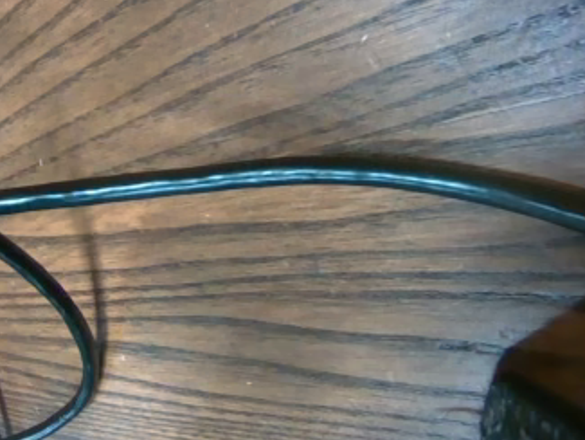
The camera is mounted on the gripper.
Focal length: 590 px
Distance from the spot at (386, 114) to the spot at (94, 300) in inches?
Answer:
around 3.8 inches
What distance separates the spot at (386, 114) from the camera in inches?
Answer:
around 3.8 inches
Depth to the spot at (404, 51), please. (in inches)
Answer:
around 3.6 inches
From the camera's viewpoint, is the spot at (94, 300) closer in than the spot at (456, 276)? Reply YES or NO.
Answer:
NO
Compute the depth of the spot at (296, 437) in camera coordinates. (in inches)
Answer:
around 5.2 inches
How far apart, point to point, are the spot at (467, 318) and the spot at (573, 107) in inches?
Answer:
around 1.5 inches
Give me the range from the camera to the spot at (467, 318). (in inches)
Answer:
around 4.1 inches
